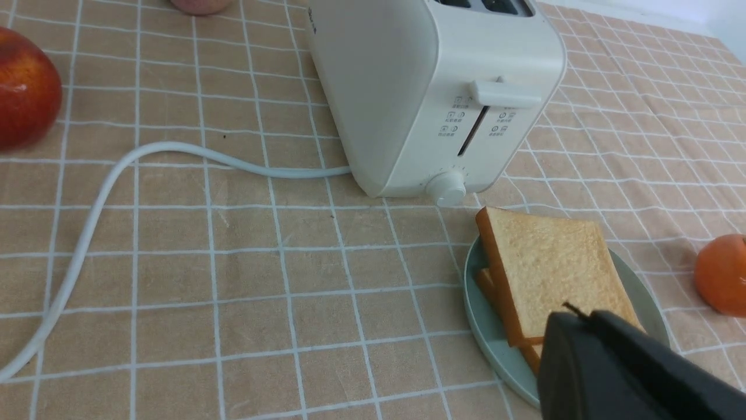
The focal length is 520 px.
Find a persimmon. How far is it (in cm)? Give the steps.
Position in the image: (721, 258)
Edge pixels: (720, 236), (720, 312)
Size in the image = 312 - 236 = 76 px
Actual size ≈ 7.1 cm
Depth = focal length * actual size / size in the image = 520 * 7.1 / 76 = 48.6 cm
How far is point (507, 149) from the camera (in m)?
0.419
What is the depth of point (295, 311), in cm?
36.7
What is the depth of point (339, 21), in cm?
45.0
